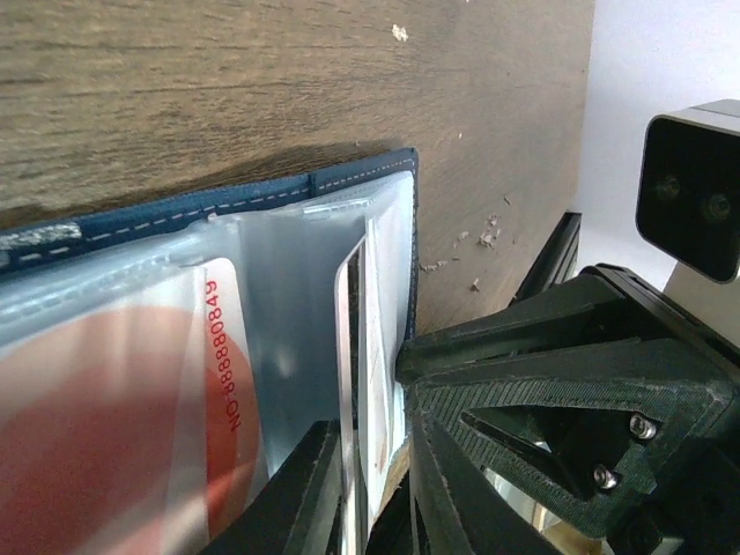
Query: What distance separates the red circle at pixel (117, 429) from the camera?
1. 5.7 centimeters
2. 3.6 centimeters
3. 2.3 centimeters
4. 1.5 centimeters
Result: 1
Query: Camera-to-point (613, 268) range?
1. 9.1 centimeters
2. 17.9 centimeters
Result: 2
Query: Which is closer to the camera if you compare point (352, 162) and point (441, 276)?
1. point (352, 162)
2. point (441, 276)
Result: 1
